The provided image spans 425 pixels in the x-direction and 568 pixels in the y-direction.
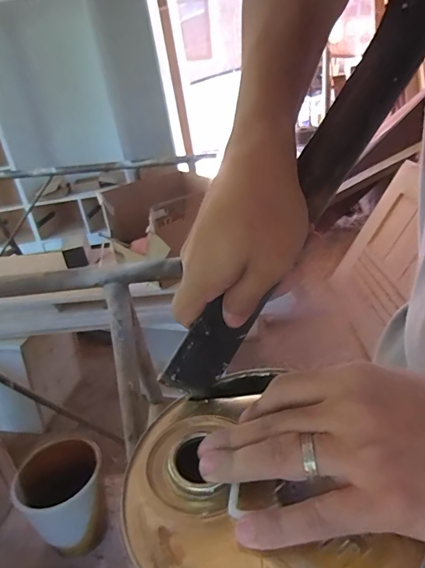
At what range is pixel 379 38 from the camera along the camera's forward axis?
10.42 inches

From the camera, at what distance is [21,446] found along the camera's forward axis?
152.8cm

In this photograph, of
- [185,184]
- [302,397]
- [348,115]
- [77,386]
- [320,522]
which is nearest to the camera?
[320,522]

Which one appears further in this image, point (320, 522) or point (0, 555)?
point (0, 555)

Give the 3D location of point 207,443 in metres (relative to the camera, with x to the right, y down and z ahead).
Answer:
(-0.003, 0.097, 0.252)

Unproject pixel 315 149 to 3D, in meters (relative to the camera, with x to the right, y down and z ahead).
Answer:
(0.068, -0.089, 0.262)

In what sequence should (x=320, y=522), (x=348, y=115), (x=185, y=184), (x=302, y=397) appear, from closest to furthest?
1. (x=320, y=522)
2. (x=302, y=397)
3. (x=348, y=115)
4. (x=185, y=184)

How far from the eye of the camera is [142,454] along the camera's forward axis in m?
0.254

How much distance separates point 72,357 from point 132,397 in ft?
3.195

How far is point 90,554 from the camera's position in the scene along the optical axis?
1.326ft

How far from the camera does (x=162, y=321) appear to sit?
4.778ft

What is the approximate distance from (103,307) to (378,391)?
1.277 m

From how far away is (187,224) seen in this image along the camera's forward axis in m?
1.307

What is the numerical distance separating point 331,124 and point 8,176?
7.694ft

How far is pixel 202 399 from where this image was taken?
11.52 inches

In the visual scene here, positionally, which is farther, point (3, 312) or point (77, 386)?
point (77, 386)

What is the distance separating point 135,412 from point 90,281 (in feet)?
0.965

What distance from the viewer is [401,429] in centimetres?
19.5

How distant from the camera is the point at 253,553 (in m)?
0.197

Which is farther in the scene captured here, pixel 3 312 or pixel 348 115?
pixel 3 312

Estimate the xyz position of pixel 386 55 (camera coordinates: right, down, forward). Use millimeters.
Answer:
(115, -151, 260)

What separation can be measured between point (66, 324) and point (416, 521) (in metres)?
1.391

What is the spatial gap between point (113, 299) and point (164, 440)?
2.124ft
